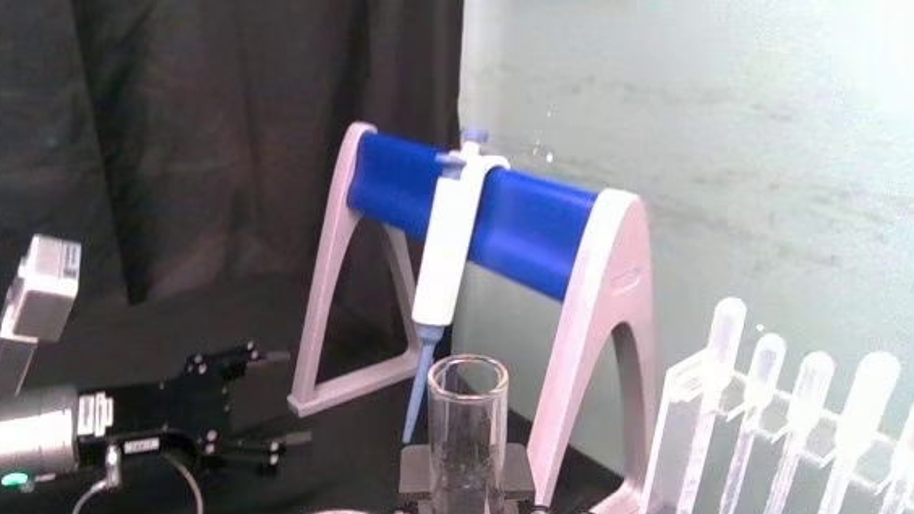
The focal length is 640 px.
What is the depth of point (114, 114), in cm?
74.9
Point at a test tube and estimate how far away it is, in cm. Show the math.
Pixel: (469, 385)
Endpoints: (431, 475), (501, 475)
Apparent span = 501 - 431 = 70 px
Actual span ≈ 1.5 cm
Distance = focal length · actual span / apparent span = 640 · 1.5 / 70 = 13.7 cm
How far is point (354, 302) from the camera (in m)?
1.03
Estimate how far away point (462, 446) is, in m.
0.14
